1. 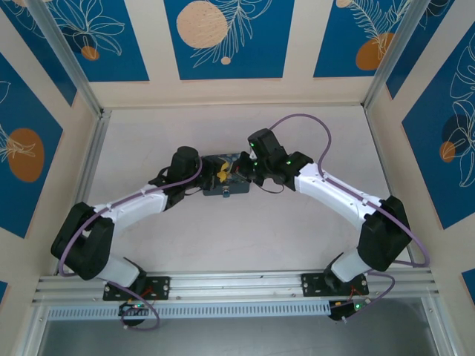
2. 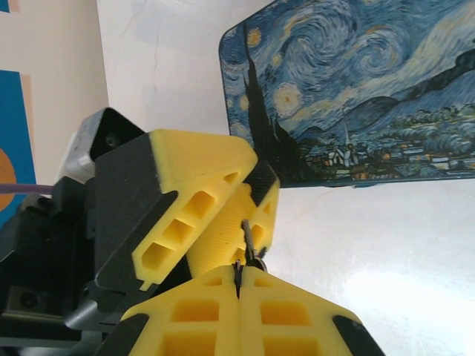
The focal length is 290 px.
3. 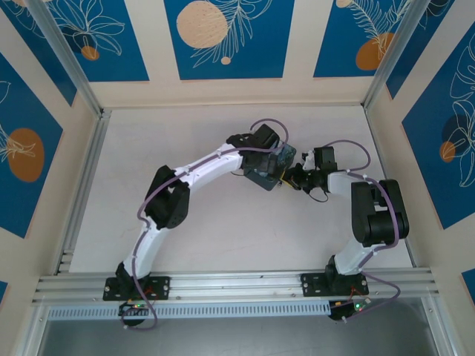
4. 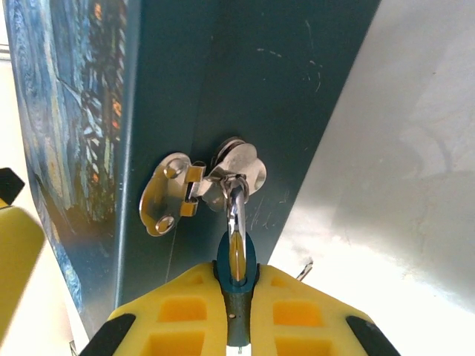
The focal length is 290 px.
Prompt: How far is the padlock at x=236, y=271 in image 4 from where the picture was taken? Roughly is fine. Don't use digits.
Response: Seven centimetres.

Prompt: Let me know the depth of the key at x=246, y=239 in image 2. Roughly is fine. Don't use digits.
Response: Twelve centimetres.

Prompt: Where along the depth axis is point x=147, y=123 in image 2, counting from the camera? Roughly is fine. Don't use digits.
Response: Forty-eight centimetres.

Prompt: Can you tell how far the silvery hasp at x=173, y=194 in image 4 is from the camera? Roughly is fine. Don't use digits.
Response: Seven centimetres.

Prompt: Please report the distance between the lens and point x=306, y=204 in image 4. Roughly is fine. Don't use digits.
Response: Twelve centimetres.

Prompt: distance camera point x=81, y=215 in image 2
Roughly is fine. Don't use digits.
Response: Thirteen centimetres.

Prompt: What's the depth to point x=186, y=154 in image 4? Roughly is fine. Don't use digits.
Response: Seven centimetres.

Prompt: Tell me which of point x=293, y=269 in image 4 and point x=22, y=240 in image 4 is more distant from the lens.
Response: Point x=293, y=269 in image 4.

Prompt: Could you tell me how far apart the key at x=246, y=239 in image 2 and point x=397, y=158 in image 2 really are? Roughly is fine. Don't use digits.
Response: Ten centimetres.

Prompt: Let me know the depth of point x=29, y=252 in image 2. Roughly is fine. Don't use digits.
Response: Eleven centimetres.

